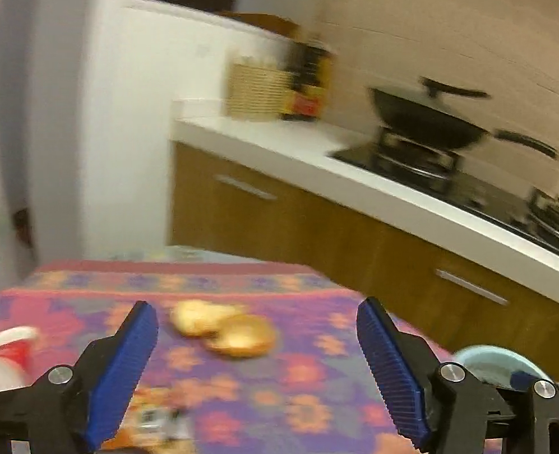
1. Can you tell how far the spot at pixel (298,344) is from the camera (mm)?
approximately 357mm
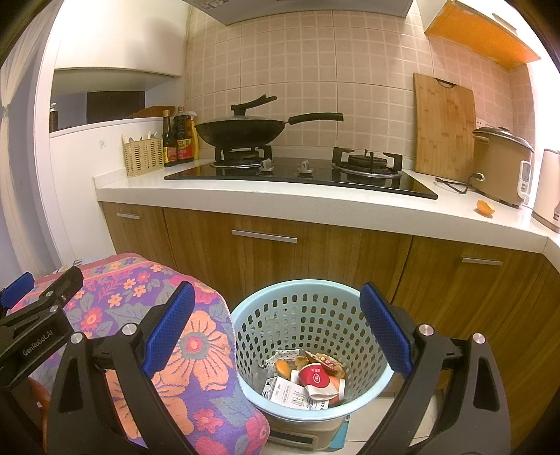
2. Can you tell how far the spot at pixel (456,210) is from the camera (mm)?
approximately 314mm
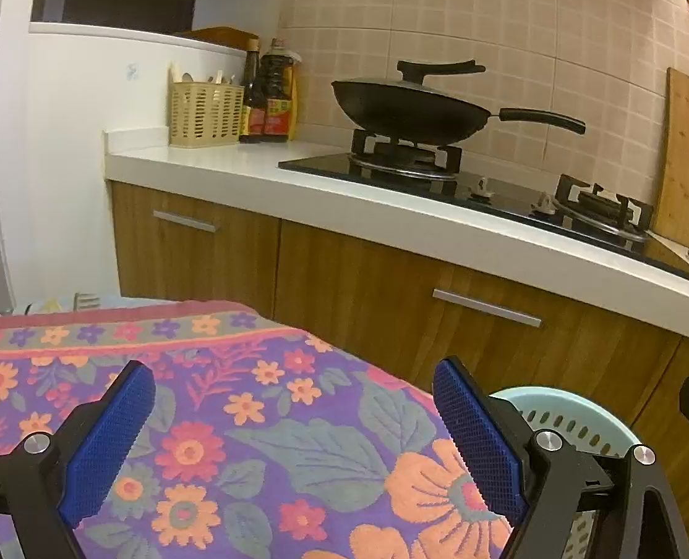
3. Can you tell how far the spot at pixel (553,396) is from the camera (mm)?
approximately 402mm
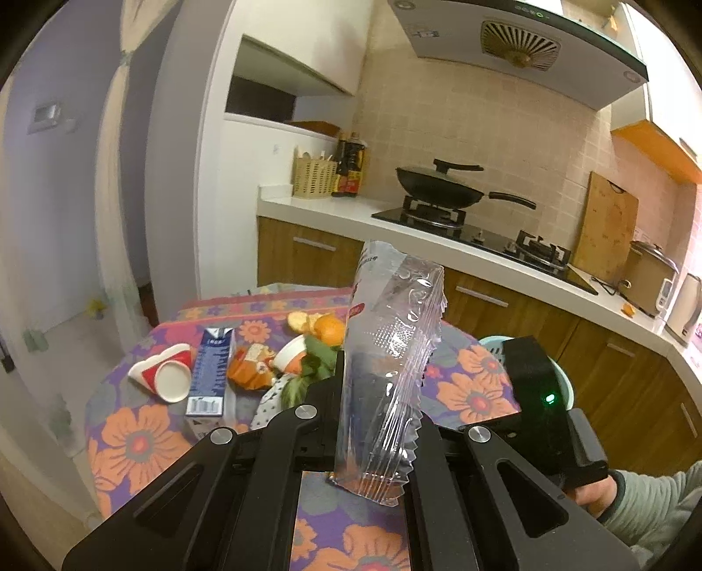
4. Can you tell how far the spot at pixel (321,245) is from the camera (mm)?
approximately 750mm
